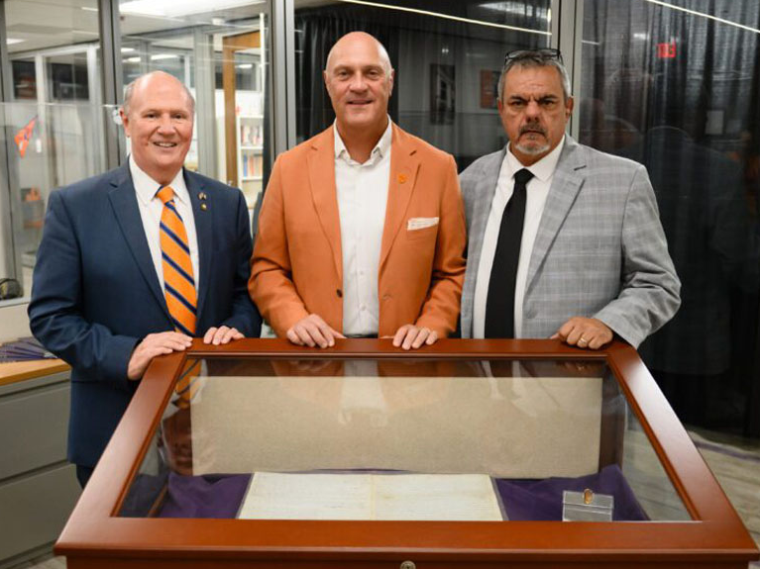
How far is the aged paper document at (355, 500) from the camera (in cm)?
101.1
